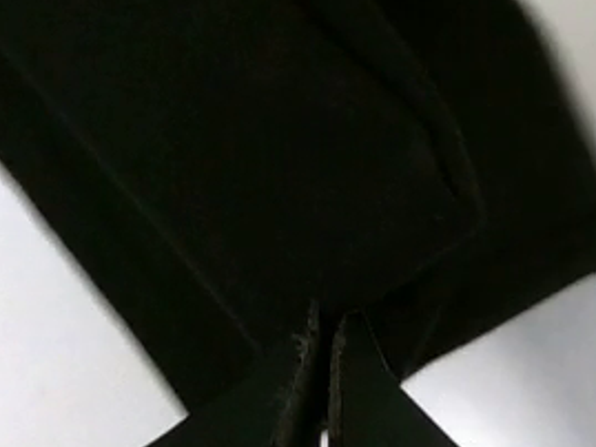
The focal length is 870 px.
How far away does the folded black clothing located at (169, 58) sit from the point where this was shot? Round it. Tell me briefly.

Approximately 22 centimetres.

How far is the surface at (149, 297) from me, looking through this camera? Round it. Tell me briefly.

27 centimetres.

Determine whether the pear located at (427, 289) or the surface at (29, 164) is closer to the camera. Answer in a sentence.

I can't find the pear in this picture.

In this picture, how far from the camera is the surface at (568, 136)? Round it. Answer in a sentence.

The surface at (568, 136) sits about 22 centimetres away.

